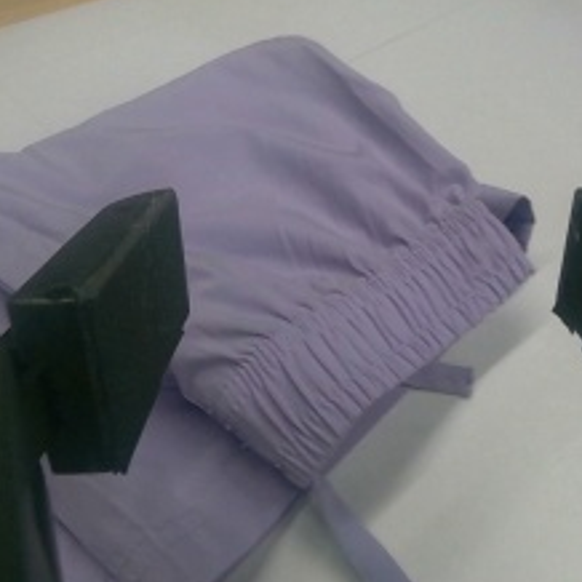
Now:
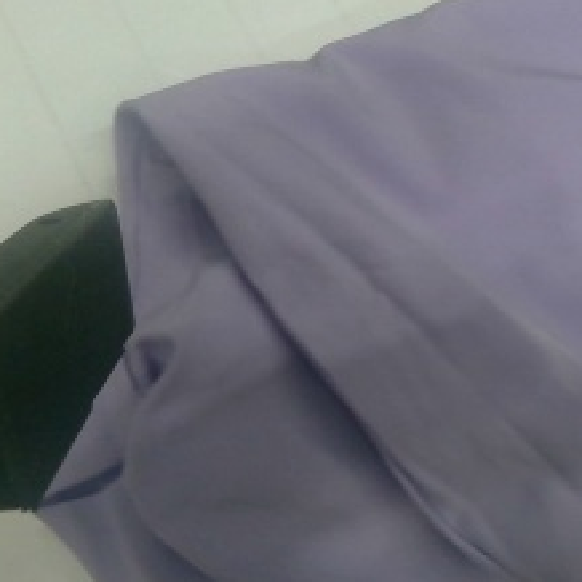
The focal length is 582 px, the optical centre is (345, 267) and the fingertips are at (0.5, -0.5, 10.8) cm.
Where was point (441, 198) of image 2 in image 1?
[101, 197]
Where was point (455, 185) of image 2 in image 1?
[109, 190]
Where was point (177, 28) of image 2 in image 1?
out of view
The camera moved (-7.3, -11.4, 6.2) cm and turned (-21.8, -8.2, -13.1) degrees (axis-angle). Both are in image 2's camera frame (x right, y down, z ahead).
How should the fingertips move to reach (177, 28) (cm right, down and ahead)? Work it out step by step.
In image 1: out of view, so can't triangulate
Depth ≈ 17.0 cm
Right of the camera = (x - centre x) * depth / focal length = (177 - 345) * 17.0 / 582 = -4.9 cm
Down from the camera = (y - centre y) * depth / focal length = (28 - 267) * 17.0 / 582 = -7.0 cm
From the fingertips = (right, down, depth) - fingertips = (-4.9, -7.0, 17.0) - (0.5, -0.5, 10.8) = (-5.4, -6.5, 6.2) cm
Between the fingers? no
